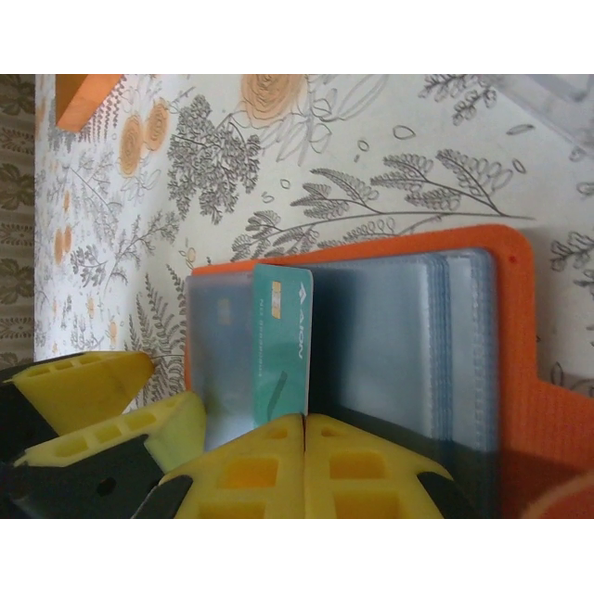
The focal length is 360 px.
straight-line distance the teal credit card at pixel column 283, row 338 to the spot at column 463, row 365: 5 cm
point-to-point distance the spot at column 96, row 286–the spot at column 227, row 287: 20 cm
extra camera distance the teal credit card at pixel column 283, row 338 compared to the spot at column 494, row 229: 3 cm
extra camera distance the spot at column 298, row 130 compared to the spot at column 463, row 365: 5 cm
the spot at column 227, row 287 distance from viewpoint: 14 cm
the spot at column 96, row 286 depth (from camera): 29 cm
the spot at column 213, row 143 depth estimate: 17 cm
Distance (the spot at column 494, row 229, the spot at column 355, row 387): 5 cm
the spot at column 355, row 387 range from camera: 10 cm
